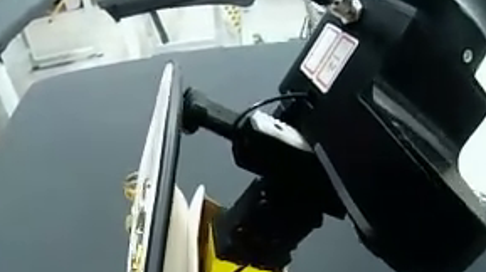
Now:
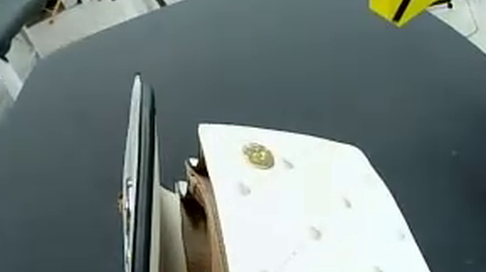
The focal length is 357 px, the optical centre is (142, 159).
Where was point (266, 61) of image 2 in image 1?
hidden
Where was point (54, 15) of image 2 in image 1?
[54, 15]
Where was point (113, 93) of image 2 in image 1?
[106, 141]
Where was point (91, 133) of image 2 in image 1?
[80, 179]
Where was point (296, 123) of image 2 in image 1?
hidden
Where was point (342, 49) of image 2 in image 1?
hidden
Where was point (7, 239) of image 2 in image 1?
out of view
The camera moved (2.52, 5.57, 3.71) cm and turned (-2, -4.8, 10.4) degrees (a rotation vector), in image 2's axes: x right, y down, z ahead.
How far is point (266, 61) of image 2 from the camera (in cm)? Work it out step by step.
Match in image 1: hidden, so can't triangulate
Estimated depth: about 41.9 cm
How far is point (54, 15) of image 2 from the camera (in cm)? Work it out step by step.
Match in image 1: (54, 15)
Lens distortion: too large to triangulate
Estimated depth: about 454.6 cm
